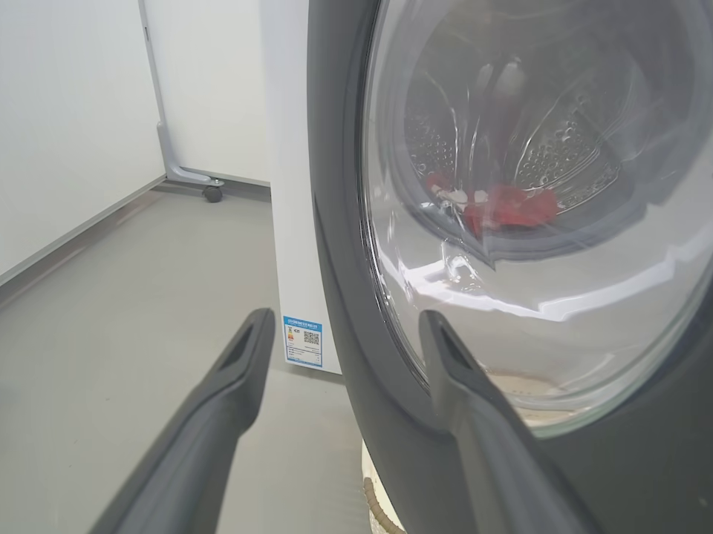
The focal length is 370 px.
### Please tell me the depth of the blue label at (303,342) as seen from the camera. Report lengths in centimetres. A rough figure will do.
It's roughly 58 centimetres from the lens.

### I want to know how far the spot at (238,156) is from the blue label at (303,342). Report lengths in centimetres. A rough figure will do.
It comes to 75 centimetres.

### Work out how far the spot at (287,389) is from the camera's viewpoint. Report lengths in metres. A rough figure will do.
Maybe 0.61 metres.

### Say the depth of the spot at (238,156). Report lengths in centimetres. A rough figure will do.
Roughly 110 centimetres from the viewpoint.

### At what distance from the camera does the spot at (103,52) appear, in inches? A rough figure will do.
It's roughly 33 inches from the lens.

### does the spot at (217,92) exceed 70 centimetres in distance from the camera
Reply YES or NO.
YES

